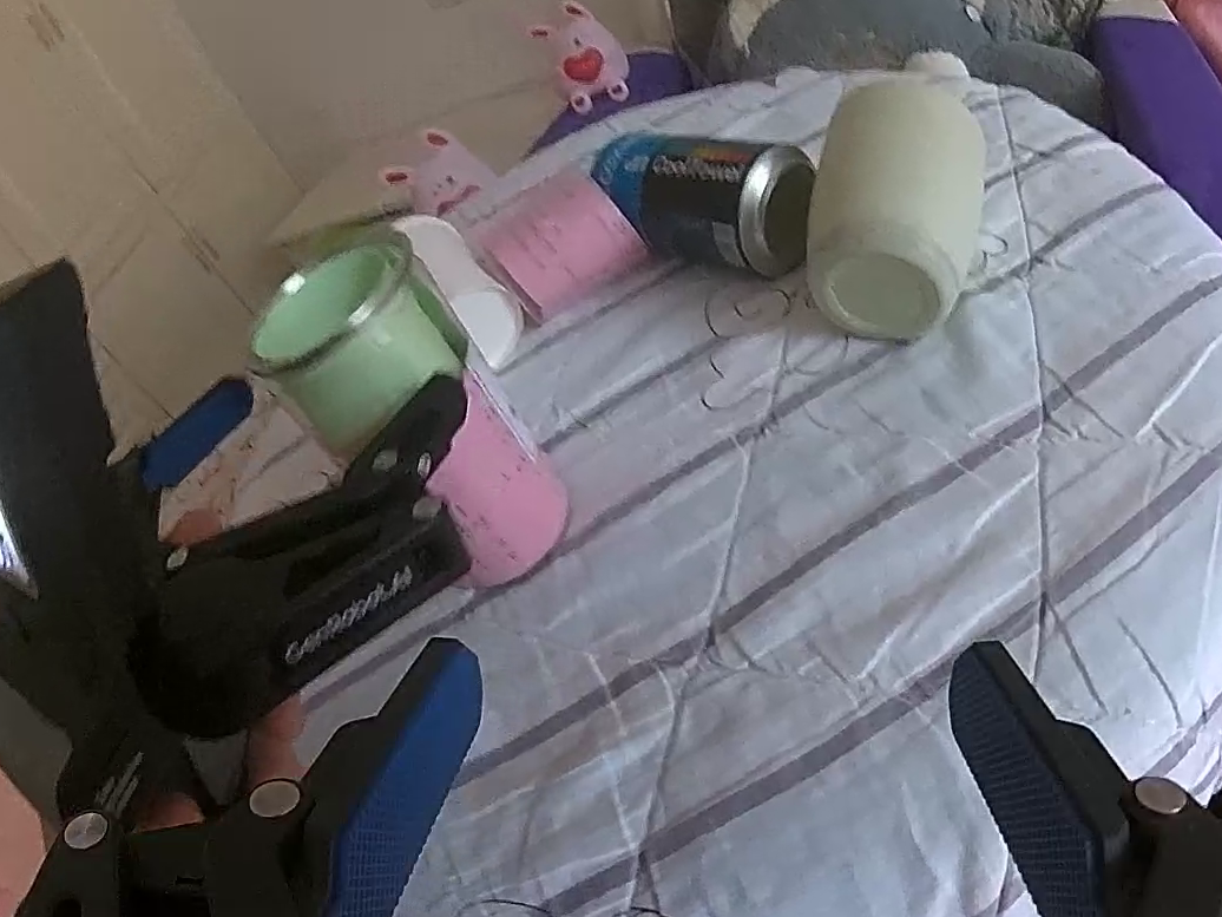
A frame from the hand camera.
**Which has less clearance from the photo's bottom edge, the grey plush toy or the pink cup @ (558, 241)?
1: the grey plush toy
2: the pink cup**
2: the pink cup

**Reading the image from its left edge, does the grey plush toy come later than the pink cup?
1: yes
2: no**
1: yes

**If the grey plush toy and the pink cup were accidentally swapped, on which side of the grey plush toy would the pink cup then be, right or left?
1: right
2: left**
1: right

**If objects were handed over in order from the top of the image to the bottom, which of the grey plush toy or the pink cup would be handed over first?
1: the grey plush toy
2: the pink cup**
1: the grey plush toy

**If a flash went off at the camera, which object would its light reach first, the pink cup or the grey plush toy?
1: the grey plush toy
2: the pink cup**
2: the pink cup

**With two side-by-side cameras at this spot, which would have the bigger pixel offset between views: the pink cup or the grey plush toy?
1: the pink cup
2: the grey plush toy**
1: the pink cup

